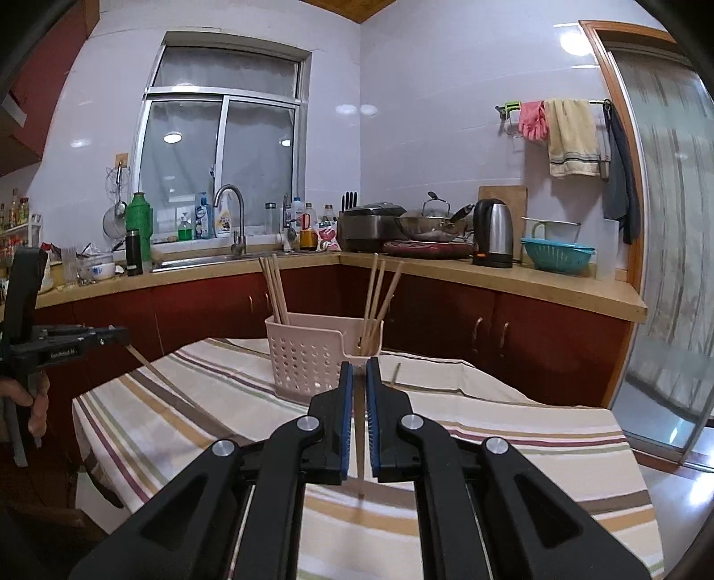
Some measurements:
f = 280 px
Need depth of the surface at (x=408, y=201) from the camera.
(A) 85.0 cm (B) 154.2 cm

B

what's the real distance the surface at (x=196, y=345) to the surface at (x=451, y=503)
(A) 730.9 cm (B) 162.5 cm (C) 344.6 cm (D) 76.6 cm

D

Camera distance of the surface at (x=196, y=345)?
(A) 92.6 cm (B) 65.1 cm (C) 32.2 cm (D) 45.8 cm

B

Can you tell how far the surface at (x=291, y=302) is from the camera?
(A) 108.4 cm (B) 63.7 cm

A

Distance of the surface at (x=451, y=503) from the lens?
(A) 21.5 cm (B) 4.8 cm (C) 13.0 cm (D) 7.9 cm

B

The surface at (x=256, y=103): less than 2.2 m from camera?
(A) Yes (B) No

A

